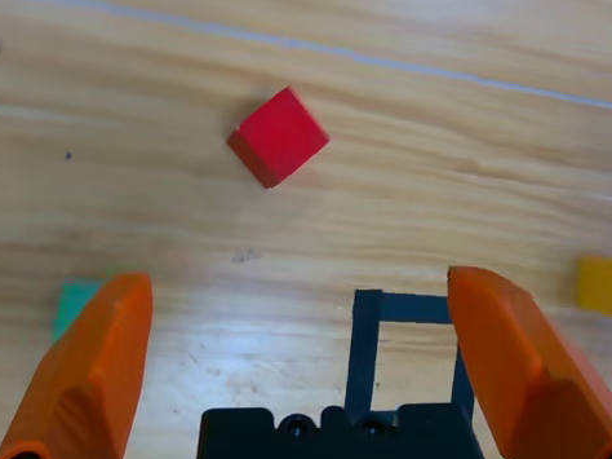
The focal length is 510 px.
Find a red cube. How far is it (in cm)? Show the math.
Pixel: (280, 135)
Edges: (256, 112), (301, 166)
Size in pixels = sqrt((301 - 256)**2 + (166 - 112)**2) = 70 px
Real size ~ 4.0 cm
Depth = focal length * real size / size in pixels = 510 * 4.0 / 70 = 29.1 cm
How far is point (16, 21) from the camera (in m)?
0.29
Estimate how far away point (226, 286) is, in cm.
32.5
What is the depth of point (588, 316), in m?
0.39
